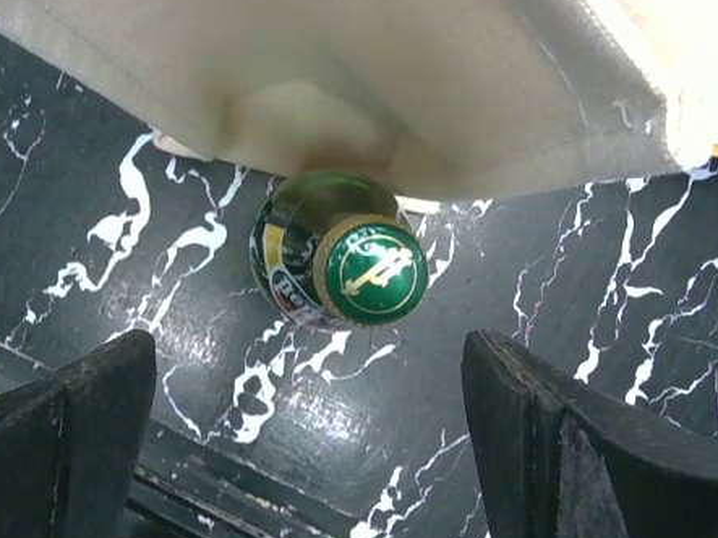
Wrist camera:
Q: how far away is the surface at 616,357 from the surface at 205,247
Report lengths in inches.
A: approx. 9.3 inches
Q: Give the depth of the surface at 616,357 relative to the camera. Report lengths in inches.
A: approx. 14.3 inches
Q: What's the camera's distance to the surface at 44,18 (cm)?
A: approx. 12.6 centimetres
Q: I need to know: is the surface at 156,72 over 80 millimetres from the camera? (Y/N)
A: Y
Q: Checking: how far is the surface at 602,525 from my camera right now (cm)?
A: approx. 7.7 centimetres
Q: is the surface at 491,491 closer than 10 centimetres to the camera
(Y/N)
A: N
